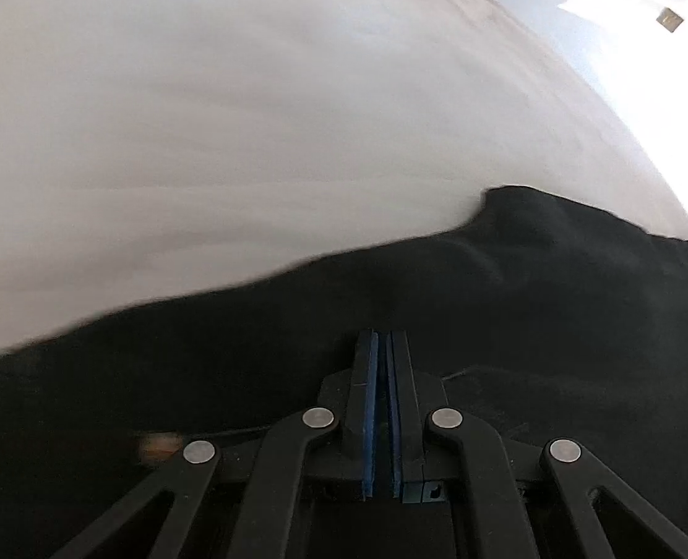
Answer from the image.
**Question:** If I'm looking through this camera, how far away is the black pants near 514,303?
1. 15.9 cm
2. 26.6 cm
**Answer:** 1. 15.9 cm

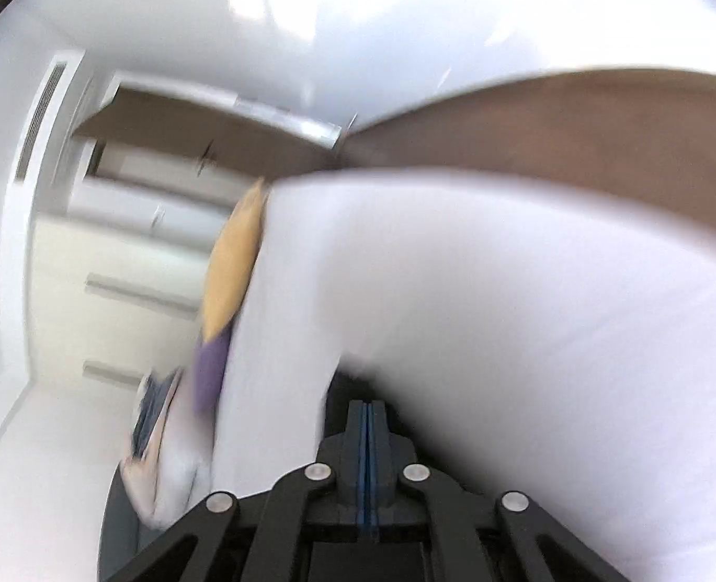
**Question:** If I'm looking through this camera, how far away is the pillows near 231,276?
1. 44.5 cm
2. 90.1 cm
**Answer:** 2. 90.1 cm

